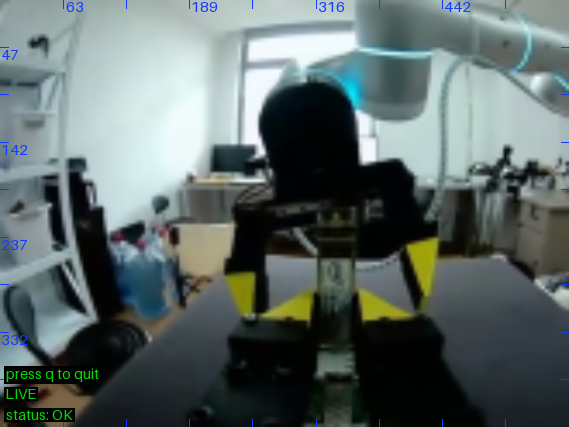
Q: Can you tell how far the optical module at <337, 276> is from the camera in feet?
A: 0.3 feet
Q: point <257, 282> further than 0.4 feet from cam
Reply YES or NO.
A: YES
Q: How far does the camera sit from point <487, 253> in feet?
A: 6.6 feet
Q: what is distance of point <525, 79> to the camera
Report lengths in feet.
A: 6.1 feet
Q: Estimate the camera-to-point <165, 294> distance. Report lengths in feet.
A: 5.5 feet
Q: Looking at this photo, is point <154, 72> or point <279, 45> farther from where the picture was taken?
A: point <279, 45>
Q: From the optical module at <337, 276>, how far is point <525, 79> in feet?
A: 11.3 feet
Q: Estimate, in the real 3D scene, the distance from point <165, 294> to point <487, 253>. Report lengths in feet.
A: 8.8 feet
